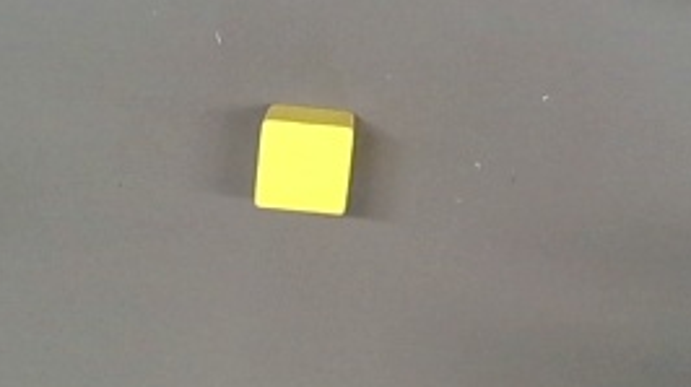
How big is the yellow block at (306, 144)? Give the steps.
Physical size ≈ 5.9 cm
Edge pixels: (299, 212), (310, 108)
Size in pixels = √((310 - 299)² + (212 - 108)²) = 105 px
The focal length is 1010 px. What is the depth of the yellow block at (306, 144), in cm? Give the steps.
Distance from the camera = focal length · physical size / size in pixels = 1010 · 5.9 / 105 = 56.8 cm
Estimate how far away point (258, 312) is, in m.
0.617
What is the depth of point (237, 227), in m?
0.608
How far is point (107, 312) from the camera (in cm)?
62.0
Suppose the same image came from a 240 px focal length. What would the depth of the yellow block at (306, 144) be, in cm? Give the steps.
Distance from the camera = focal length · physical size / size in pixels = 240 · 5.9 / 105 = 13.5 cm
